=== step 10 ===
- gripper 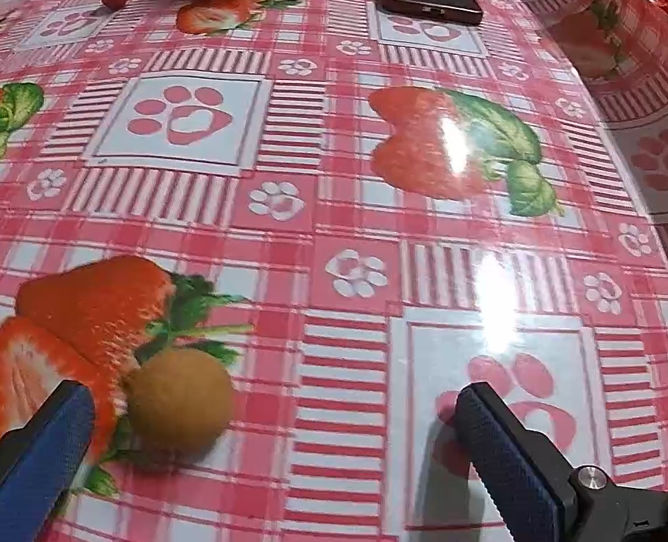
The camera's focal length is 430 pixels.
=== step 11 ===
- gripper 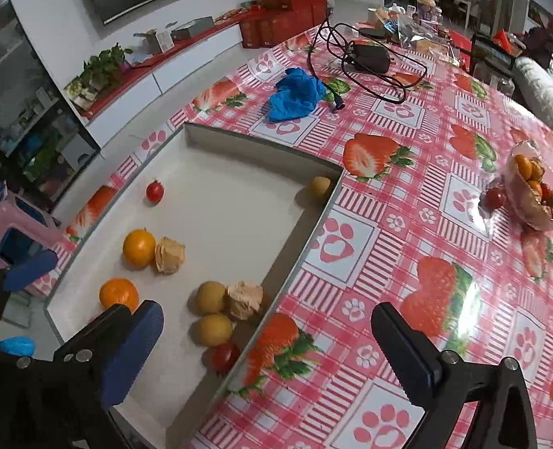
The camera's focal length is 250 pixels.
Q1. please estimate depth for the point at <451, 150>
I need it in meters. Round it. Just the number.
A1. 0.26

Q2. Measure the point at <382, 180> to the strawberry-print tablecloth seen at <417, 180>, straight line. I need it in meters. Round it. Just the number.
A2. 0.04

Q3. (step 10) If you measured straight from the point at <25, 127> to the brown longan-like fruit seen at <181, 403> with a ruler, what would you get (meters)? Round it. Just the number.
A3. 0.17

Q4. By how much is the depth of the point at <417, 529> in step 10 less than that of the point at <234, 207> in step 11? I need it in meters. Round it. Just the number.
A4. 0.15

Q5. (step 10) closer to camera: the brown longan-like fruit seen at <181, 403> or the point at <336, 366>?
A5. brown longan-like fruit seen at <181, 403>

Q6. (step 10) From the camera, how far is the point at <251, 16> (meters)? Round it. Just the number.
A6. 0.24

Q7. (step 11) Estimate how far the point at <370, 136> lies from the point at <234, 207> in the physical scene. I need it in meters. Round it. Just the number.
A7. 0.19

